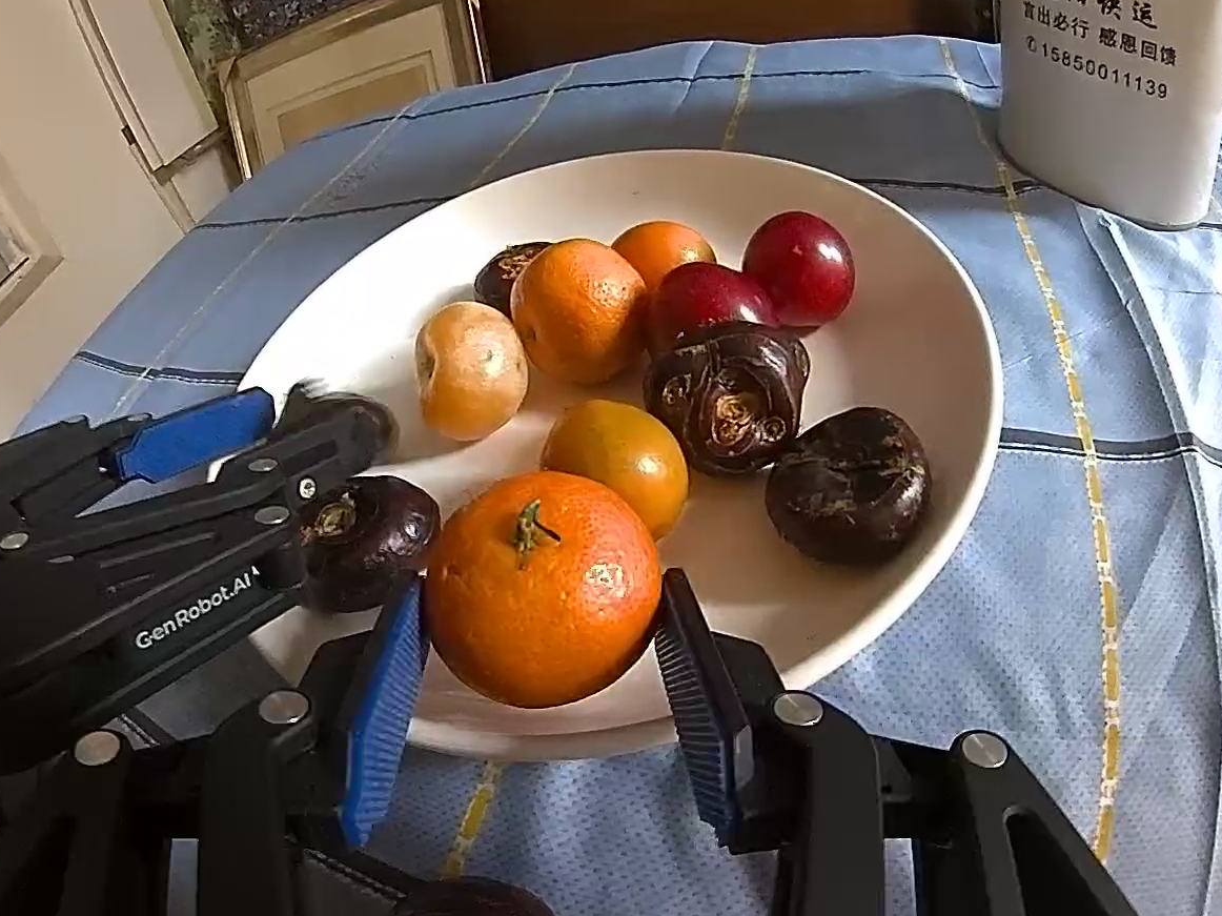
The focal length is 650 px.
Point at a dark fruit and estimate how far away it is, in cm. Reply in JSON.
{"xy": [852, 486], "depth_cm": 13.3}
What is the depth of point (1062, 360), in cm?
17.4
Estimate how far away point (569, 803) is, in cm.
13.5
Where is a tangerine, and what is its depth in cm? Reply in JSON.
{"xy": [542, 586], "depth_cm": 10.3}
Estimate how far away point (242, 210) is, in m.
0.501
